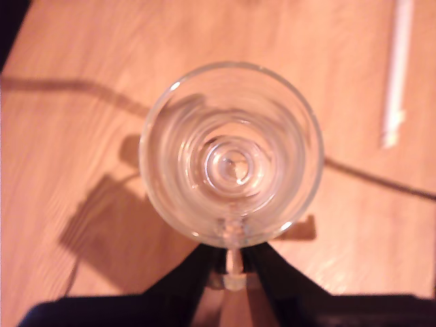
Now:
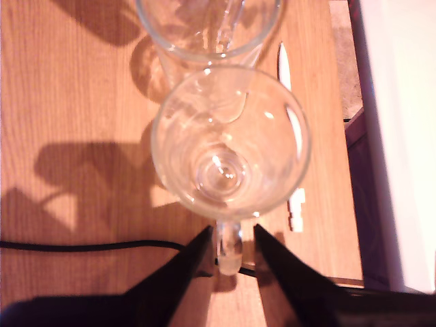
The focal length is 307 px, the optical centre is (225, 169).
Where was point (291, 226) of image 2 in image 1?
[381, 144]
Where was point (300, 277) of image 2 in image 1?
on the gripper
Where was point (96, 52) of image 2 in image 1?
out of view
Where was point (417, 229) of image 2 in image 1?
out of view
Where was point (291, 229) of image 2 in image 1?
[379, 147]
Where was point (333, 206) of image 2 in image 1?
[424, 134]
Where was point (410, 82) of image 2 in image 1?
out of view
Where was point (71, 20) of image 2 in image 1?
out of view
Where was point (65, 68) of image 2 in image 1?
out of view
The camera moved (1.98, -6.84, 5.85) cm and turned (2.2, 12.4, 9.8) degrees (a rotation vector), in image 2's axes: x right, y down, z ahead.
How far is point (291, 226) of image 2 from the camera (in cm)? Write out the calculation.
In image 1: (381, 144)
Lens distortion: small
Corrected for the turn = (381, 144) rotated by (-2.2, -12.4, -9.8) degrees = (300, 139)
Disparity in y = 139 − 226 = -87 px
Pixels from centre = 139 − 169 = -30 px
Depth = (focal length × move down − pixels from centre × move ahead) / disparity = (307 × (-6.84) − (-30) × 5.85) / (-87) = (-2099.88 − (-175.5)) / (-87) = -1924.38 / (-87) = 22.1 cm
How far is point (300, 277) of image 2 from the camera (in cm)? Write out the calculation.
In image 1: it moves with the camera, so can't triangulate
Estimated depth ≈ 8.7 cm
